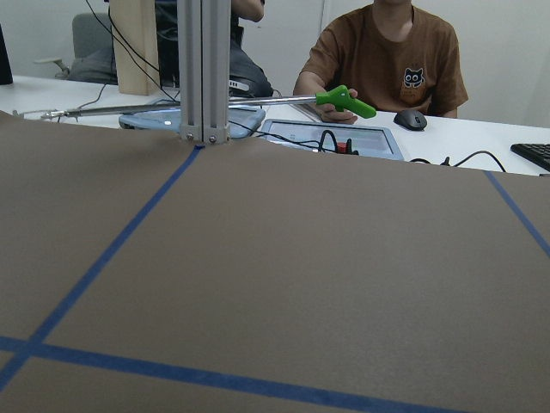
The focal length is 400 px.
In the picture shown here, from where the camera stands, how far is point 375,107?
1.372m

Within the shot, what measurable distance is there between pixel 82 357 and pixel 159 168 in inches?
11.30

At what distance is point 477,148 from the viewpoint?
3.163 feet

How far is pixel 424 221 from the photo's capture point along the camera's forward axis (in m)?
0.419

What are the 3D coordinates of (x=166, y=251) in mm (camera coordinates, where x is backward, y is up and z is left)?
(-341, -40, 94)

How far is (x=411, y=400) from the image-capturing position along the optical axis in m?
0.230

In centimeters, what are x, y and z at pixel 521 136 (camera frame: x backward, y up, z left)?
(-108.5, 18.8, -67.1)

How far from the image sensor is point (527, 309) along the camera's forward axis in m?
0.307

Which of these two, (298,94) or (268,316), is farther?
(298,94)

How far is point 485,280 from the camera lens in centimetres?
33.7

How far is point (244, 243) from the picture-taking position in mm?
360

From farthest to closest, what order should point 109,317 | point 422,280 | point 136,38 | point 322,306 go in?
point 136,38, point 422,280, point 322,306, point 109,317

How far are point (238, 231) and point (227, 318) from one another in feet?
0.372

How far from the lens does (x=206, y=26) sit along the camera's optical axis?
489 mm

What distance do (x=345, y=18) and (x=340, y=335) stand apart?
4.190 ft

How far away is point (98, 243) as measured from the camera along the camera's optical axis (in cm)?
34.3

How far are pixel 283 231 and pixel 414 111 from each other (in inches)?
33.59

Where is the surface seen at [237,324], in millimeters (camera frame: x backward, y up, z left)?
(-273, -82, 26)

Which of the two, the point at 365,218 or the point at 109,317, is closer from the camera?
the point at 109,317

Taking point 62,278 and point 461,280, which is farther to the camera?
point 461,280

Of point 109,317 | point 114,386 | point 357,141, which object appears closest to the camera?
point 114,386

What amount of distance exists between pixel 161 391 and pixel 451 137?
3.272ft

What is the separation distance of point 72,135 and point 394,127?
2.637 feet
